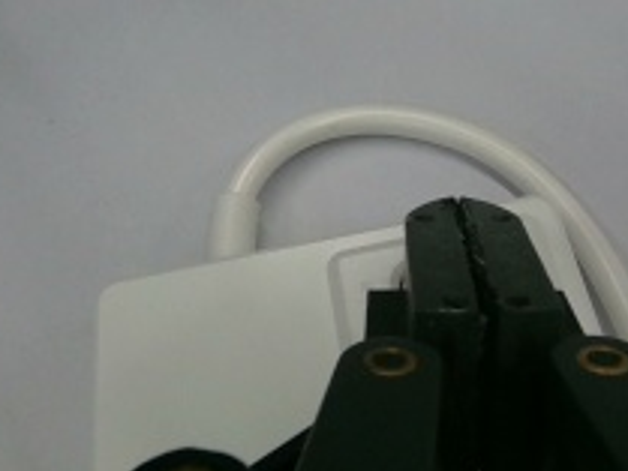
(1) Depth to the spot at pixel x=1, y=1, please. Give it in cm. Answer in JSON.
Solution: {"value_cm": 19}
(2) Check which of the spot at pixel x=175, y=433 and the spot at pixel x=88, y=463 is farther from the camera. Answer in JSON.
Solution: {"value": "spot at pixel x=88, y=463"}
(3) Tell me how far it is between the spot at pixel x=467, y=451 and the spot at pixel x=350, y=154. Give it in cm. Answer in JSON.
Solution: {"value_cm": 9}
